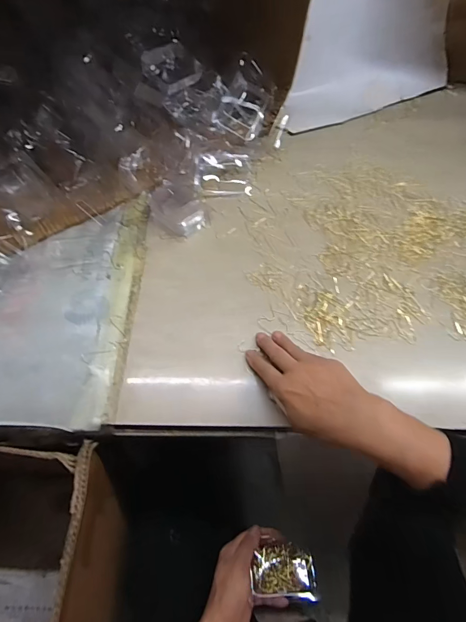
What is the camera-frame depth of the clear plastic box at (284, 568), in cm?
45.7
